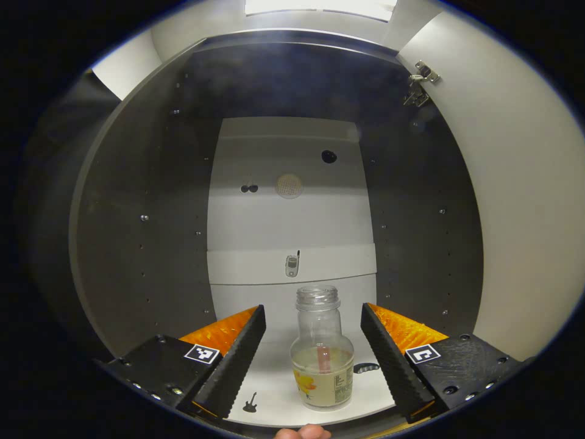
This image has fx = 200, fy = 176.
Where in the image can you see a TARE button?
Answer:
I don't see the TARE button anywhere in the frame.
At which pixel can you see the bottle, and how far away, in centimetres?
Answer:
<323, 360>, 12.3 centimetres
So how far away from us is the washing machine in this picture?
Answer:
There isn't a washing machine in this view.
